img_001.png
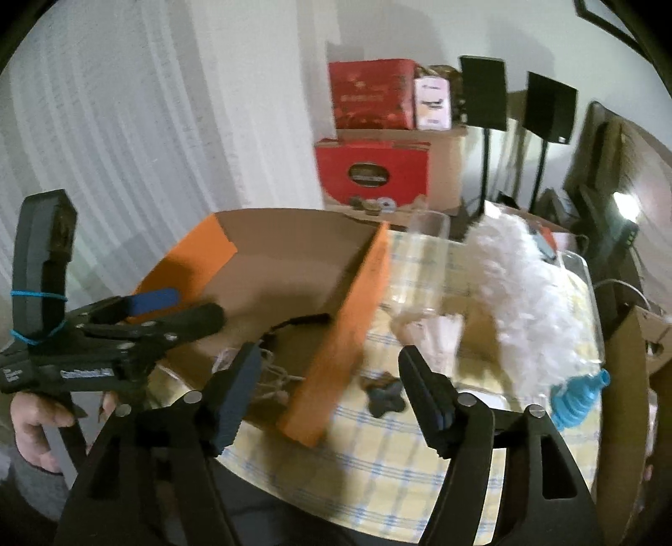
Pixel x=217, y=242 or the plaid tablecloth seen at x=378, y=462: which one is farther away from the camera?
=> Pixel x=217, y=242.
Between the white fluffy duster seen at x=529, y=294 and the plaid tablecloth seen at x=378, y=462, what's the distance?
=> 19.8 centimetres.
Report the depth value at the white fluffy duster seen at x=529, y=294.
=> 16.6 centimetres.
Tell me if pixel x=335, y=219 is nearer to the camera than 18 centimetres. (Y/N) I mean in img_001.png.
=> N.
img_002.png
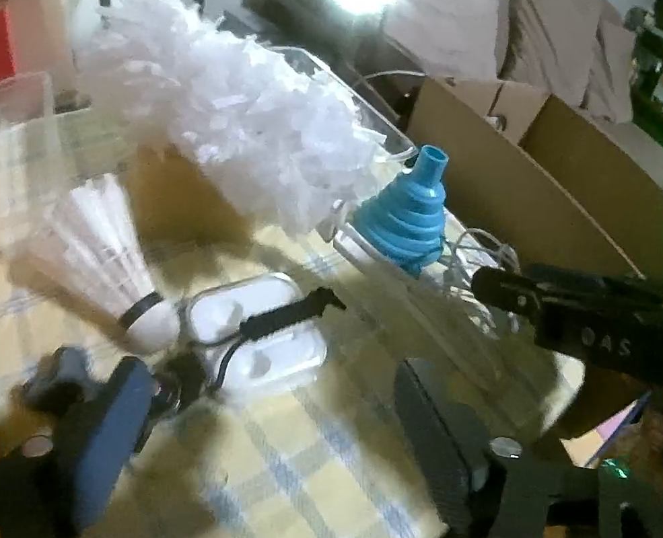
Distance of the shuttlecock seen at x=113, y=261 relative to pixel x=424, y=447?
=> 15.1 centimetres.
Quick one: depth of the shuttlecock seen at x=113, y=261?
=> 16.9 centimetres.
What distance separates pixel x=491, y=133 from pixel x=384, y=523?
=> 29.6 centimetres.
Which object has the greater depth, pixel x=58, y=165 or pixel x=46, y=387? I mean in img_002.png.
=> Pixel x=58, y=165.
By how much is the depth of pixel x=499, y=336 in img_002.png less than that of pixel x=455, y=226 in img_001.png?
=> 43.9 centimetres.
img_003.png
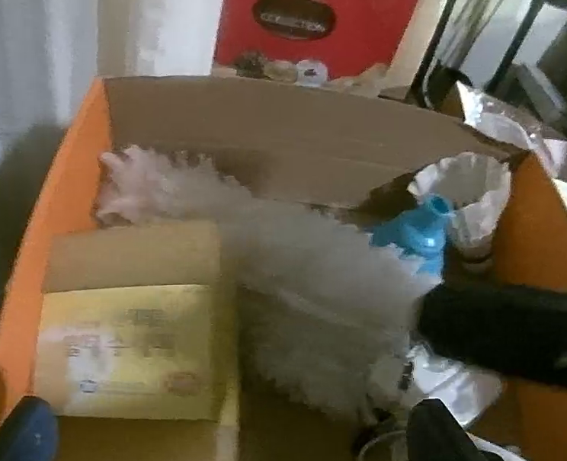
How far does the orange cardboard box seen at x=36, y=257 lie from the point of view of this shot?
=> 17.3 centimetres.
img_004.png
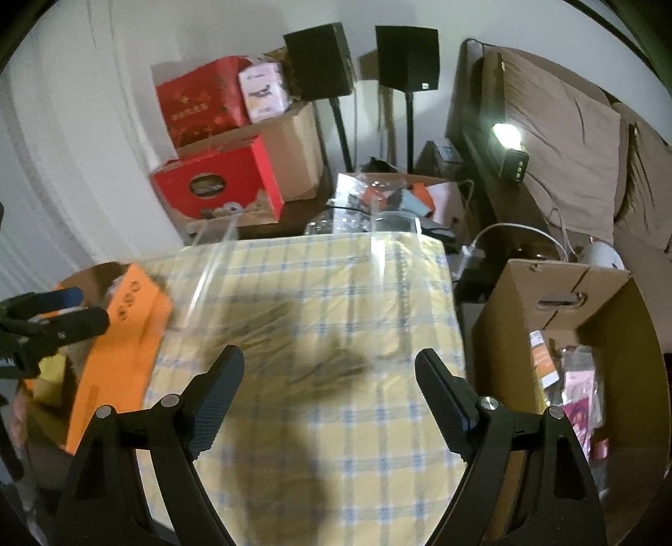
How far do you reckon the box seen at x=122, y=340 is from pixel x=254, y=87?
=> 63.9 centimetres.
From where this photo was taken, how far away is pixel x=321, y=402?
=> 22.0 centimetres.
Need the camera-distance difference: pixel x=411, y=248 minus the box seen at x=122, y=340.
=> 11.5 centimetres.
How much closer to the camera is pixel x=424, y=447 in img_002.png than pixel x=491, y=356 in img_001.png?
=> 14.3 centimetres.
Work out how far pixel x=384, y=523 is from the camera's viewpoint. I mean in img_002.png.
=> 15.9 centimetres.
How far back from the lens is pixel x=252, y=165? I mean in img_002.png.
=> 16.4 centimetres.
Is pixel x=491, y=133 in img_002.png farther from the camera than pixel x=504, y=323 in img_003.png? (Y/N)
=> Y.
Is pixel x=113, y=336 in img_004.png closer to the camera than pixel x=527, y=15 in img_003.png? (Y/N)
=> Y.
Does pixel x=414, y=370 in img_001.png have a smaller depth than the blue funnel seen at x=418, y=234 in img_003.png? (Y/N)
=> Y.
